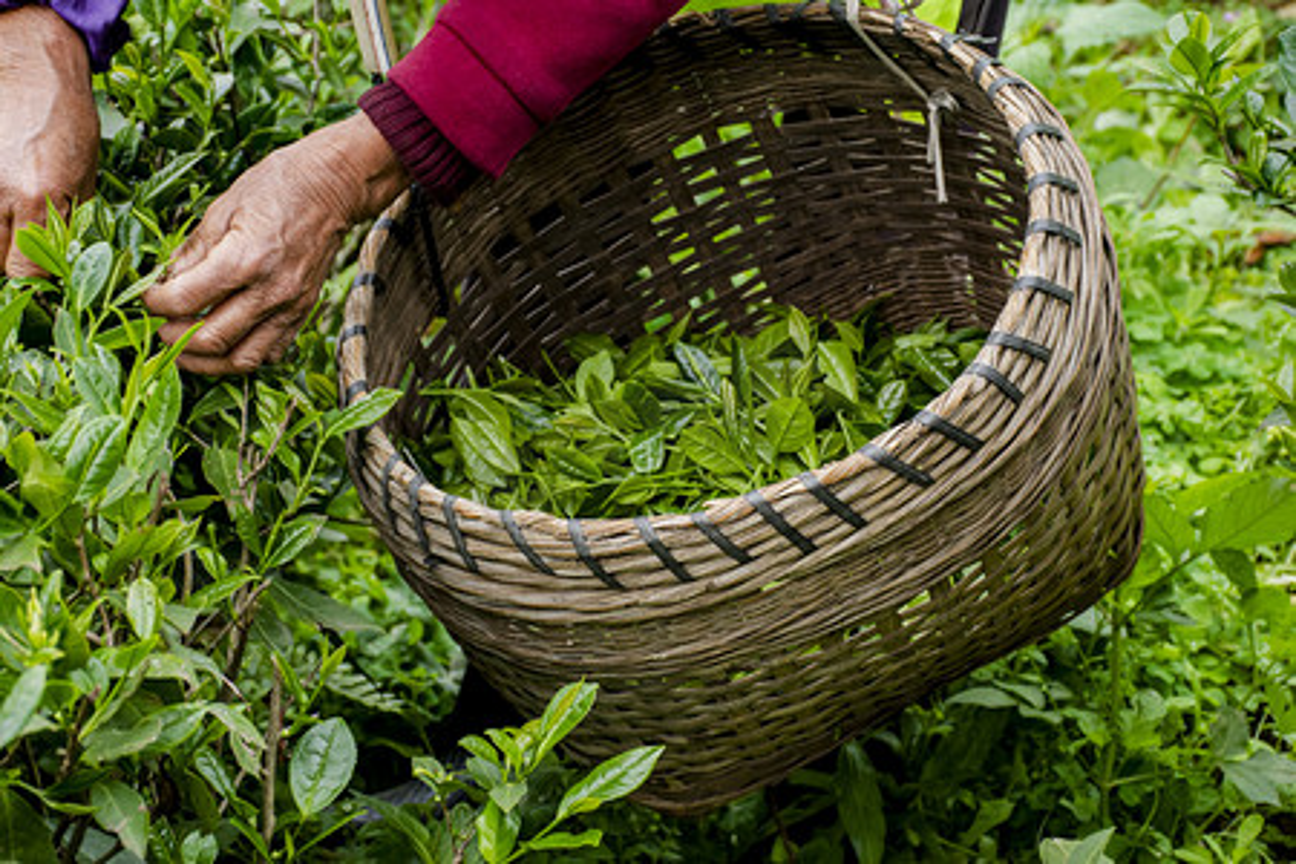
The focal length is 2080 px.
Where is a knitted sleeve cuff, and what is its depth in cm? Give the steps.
Position in the image: (419, 142)
Endpoints: (372, 87), (459, 191)
Apparent size = sqrt((459 - 372)**2 + (191 - 87)**2) = 136 px
Physical size ~ 7.5 cm
Distance from the camera = focal length * physical size / apparent size = 2080 * 7.5 / 136 = 114.7 cm
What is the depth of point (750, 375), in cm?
124.0
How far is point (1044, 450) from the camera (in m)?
1.00
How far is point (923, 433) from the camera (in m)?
0.97
